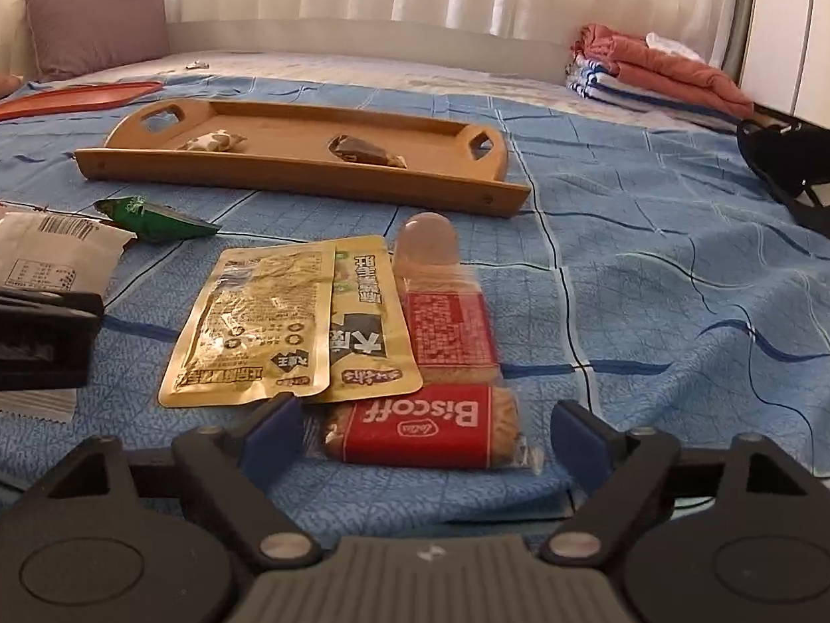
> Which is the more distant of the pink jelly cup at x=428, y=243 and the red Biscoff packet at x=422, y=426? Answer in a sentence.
Between the pink jelly cup at x=428, y=243 and the red Biscoff packet at x=422, y=426, the greater distance from the camera belongs to the pink jelly cup.
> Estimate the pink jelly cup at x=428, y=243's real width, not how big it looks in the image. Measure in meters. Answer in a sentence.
Side to side, the width of the pink jelly cup at x=428, y=243 is about 0.033 meters.
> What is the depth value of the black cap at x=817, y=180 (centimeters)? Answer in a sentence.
The black cap at x=817, y=180 has a depth from the camera of 60.8 centimeters.
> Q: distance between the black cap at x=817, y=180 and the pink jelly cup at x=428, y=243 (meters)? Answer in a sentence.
The distance from the black cap at x=817, y=180 to the pink jelly cup at x=428, y=243 is 0.731 meters.
